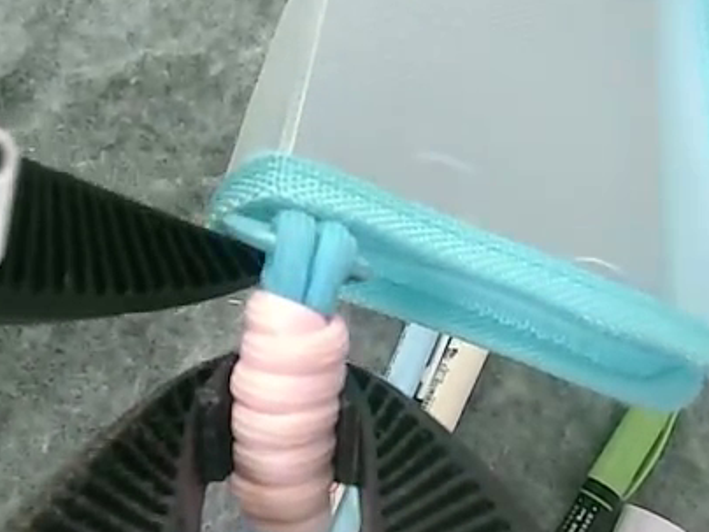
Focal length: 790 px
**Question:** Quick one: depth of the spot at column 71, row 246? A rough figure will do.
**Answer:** 0.12 m

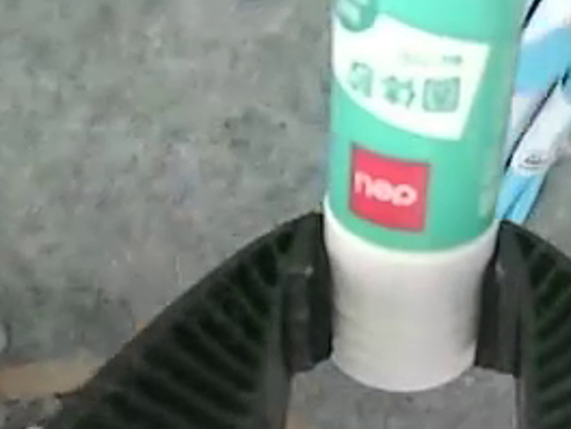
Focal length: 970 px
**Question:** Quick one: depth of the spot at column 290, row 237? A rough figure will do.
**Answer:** 0.13 m

